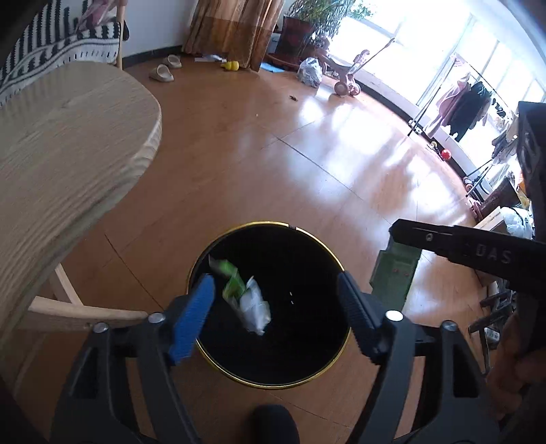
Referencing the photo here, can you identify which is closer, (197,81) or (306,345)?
(306,345)

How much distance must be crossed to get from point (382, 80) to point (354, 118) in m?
1.49

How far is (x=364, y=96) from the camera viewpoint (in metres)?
2.13

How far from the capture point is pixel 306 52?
1654 mm

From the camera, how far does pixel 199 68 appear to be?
48.94 inches

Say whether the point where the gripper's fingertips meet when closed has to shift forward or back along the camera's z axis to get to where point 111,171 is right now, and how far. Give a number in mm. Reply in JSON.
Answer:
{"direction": "back", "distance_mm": 46}

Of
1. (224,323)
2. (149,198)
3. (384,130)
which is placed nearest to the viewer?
(224,323)

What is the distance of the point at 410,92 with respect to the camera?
1975mm

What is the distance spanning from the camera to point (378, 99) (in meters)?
2.27

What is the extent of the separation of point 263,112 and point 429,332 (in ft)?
3.81

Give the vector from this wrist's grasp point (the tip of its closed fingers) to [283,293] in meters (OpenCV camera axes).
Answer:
(0.024, 0.130, 0.331)

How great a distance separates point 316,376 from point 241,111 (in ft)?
3.62

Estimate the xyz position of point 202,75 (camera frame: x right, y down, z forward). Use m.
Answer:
(-0.501, -1.028, 1.160)

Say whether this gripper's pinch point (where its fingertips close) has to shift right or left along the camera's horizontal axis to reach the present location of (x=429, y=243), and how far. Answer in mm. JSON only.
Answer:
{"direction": "right", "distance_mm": 107}

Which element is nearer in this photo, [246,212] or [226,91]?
[246,212]

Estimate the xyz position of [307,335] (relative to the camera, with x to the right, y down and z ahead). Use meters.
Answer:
(0.070, 0.233, 0.380)

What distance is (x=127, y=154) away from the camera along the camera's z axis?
0.09 metres

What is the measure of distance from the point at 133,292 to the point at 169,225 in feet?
0.70

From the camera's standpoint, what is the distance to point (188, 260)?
0.51 meters

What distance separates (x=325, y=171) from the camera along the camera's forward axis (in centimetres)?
88.9

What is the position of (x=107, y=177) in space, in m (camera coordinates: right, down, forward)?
(-0.086, -0.023, 0.082)

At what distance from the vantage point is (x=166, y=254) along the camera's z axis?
494 millimetres

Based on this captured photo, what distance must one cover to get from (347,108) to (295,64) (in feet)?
2.48

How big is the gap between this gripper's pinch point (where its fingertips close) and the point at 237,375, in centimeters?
16.9

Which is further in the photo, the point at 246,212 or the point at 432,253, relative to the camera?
the point at 432,253

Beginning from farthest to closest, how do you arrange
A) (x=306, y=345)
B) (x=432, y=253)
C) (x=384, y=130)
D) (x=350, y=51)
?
(x=350, y=51) > (x=384, y=130) > (x=432, y=253) > (x=306, y=345)

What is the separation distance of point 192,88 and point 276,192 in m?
0.90
